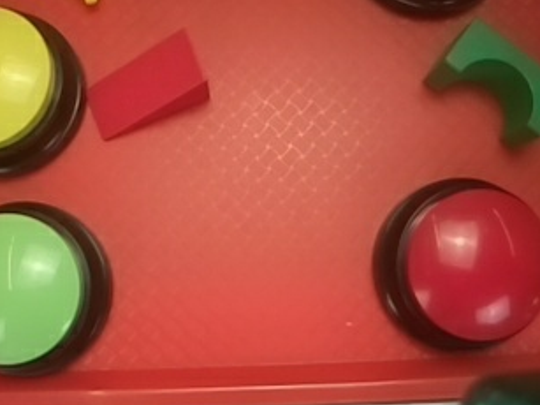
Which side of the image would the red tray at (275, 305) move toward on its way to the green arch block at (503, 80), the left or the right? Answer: Right
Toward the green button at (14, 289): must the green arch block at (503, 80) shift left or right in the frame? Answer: Left
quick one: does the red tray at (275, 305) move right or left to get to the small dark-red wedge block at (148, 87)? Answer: Left
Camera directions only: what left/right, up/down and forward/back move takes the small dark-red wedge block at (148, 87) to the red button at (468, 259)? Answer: Right: 0.156 m / down: 0.088 m / back: 0.020 m
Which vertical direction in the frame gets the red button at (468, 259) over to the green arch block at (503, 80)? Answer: Up
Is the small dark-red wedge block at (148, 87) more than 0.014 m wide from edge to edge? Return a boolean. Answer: True
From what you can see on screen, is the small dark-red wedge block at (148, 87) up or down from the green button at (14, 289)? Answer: Up
